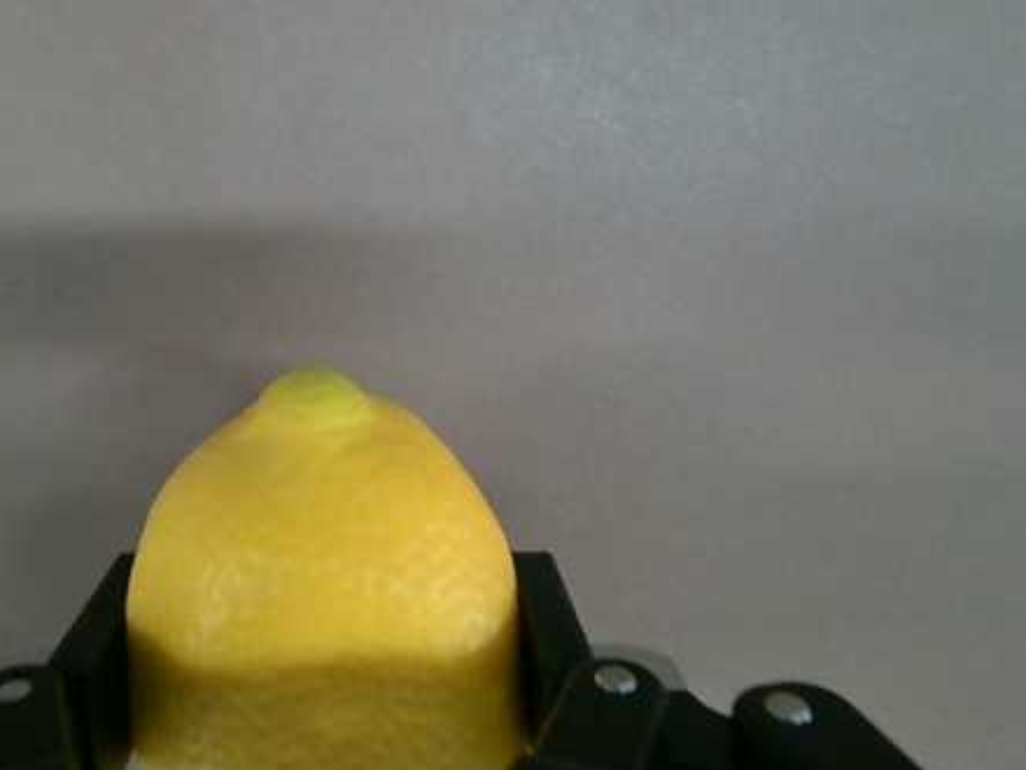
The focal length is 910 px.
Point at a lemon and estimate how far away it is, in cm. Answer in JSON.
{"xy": [325, 603], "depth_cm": 12.1}
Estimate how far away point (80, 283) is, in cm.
21.9
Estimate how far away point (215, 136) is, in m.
0.216
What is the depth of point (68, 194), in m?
0.217
